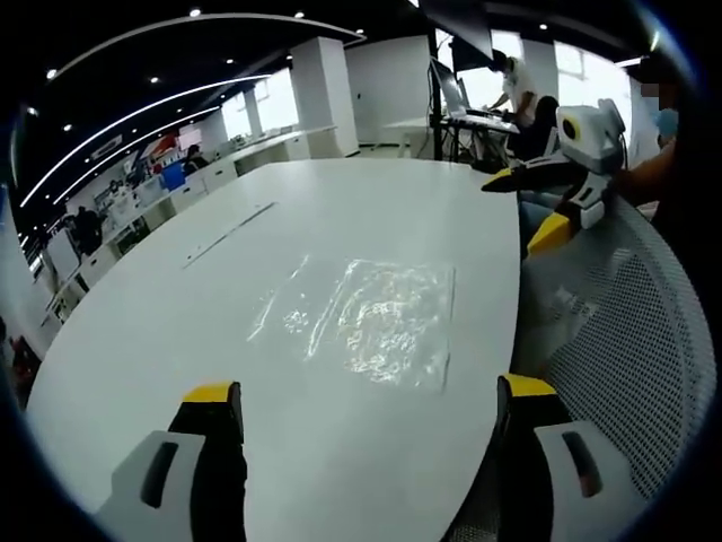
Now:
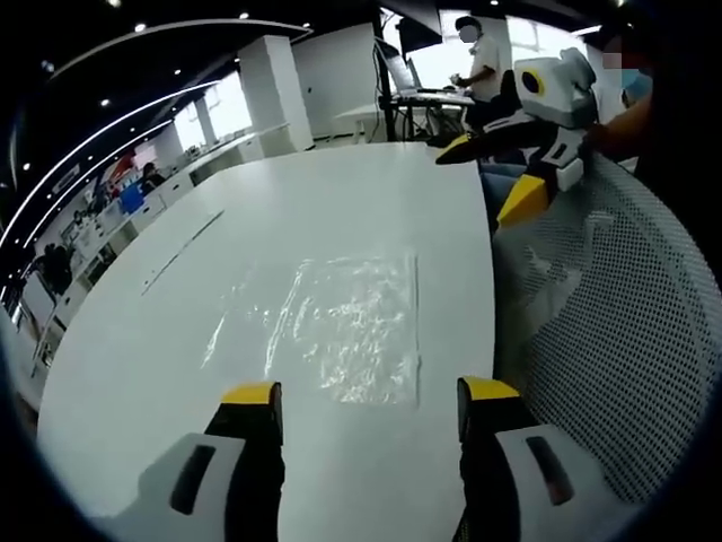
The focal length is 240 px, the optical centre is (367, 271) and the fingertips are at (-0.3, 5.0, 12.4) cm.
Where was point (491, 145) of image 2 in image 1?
[530, 178]
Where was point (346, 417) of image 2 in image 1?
[379, 398]
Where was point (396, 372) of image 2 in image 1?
[428, 364]
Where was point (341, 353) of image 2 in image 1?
[381, 343]
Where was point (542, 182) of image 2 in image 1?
[566, 220]
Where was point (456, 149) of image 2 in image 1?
[500, 180]
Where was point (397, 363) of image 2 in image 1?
[430, 356]
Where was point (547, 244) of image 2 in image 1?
[568, 274]
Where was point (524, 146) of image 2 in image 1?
[559, 183]
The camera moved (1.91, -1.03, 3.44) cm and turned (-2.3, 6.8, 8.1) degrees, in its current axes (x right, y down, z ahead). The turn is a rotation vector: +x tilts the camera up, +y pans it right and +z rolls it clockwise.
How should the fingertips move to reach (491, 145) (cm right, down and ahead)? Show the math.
Same point in image 1: (530, 178)
Lens distortion: too large to triangulate
Depth by eye ≈ 20.8 cm
Right of the camera ≈ 13.5 cm
Down from the camera ≈ -13.7 cm
From the fingertips = (right, down, depth) - fingertips = (13.5, -13.7, 20.8) - (-0.3, 5.0, 12.4) = (13.8, -18.7, 8.4) cm
Between the fingers? no
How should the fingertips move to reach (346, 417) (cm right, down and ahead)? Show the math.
Same point in image 1: (379, 398)
Lens distortion: too large to triangulate
Depth by eye ≈ 15.7 cm
Right of the camera ≈ -1.5 cm
Down from the camera ≈ 11.0 cm
From the fingertips = (right, down, depth) - fingertips = (-1.5, 11.0, 15.7) - (-0.3, 5.0, 12.4) = (-1.2, 6.0, 3.3) cm
Between the fingers? no
